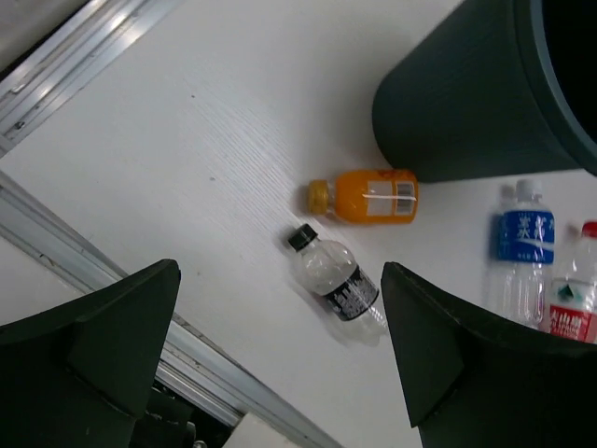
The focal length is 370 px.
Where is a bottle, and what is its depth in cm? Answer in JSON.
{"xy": [364, 196], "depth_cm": 39.0}
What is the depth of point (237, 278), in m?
0.408
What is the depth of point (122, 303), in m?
0.104
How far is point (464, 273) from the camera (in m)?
0.502
